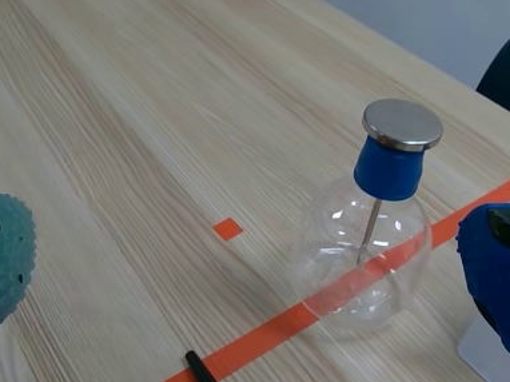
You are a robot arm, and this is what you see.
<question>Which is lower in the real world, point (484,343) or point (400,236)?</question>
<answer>Point (484,343)</answer>
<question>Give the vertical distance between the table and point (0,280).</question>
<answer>Approximately 9.3in</answer>
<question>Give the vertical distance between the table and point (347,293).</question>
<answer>Approximately 1.9in</answer>
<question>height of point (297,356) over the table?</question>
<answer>Approximately 0.0in</answer>
